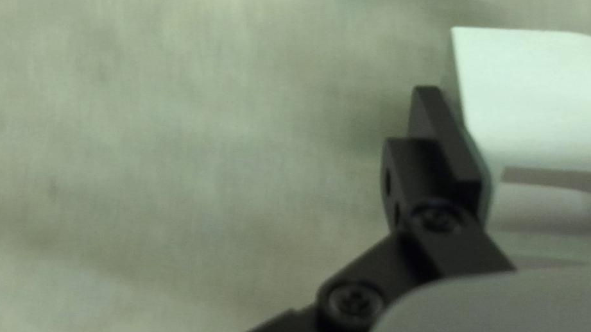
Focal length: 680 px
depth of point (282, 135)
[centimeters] 27.0 centimetres
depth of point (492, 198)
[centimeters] 15.8 centimetres
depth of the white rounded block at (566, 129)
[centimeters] 15.4 centimetres
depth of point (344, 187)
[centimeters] 28.8 centimetres
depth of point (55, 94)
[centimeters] 27.0 centimetres
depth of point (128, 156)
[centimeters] 29.3 centimetres
